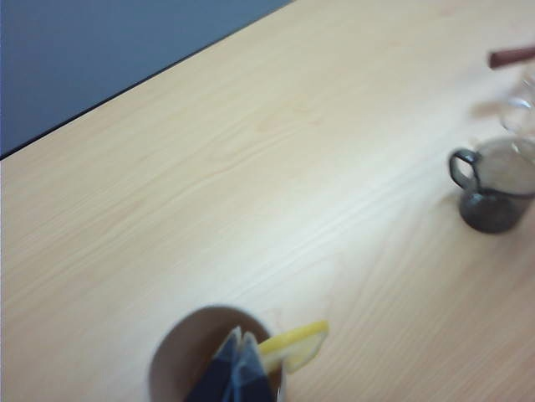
In a 1x2 grid whose cells are indexed by increasing x, which cell contains the cup, column 1 or column 0? column 1
From the viewpoint of someone looking out from the camera, is the cup on their right or left? right
